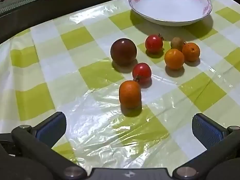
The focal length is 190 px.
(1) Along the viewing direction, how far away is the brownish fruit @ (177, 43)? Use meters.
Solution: about 0.322 m
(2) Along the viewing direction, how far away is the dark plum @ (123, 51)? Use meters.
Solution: about 0.296 m
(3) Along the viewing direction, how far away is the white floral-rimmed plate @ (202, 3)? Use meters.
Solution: about 0.407 m
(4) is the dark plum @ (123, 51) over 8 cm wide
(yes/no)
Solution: no
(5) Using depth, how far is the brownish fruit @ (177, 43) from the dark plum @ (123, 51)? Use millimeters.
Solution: about 98 mm
